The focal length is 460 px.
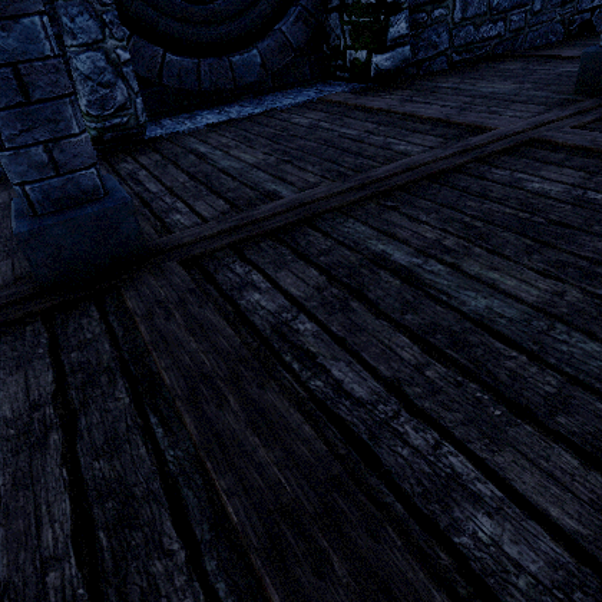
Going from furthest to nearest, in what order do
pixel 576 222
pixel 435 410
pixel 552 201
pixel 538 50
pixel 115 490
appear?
pixel 538 50
pixel 552 201
pixel 576 222
pixel 435 410
pixel 115 490

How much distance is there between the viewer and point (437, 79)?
5.71m

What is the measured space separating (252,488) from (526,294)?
1.29 m

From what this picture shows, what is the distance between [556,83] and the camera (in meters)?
4.73

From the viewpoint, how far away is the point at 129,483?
1.28m

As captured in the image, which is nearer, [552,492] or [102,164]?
[552,492]

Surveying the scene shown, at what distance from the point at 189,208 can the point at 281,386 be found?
1.85 metres

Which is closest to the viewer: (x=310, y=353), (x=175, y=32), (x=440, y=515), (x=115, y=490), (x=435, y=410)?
(x=440, y=515)

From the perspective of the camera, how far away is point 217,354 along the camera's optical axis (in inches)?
65.7

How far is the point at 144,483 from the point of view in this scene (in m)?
1.28

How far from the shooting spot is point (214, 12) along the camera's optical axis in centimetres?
555

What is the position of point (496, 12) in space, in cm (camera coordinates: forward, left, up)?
(634, -266, 394)

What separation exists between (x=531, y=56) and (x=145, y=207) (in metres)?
5.79

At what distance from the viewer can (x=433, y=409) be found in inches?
54.7

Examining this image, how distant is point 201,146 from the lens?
434 centimetres

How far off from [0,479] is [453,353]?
1480 millimetres

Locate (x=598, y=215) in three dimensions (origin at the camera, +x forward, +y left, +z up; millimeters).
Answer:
(2296, -1459, 419)

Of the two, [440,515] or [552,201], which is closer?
[440,515]

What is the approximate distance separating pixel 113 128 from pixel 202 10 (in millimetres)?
2239

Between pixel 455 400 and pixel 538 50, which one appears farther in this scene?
pixel 538 50

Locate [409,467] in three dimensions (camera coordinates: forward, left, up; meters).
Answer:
(1.23, -0.29, -0.45)

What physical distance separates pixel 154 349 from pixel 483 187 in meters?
2.12

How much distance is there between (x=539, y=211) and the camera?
2.41 meters
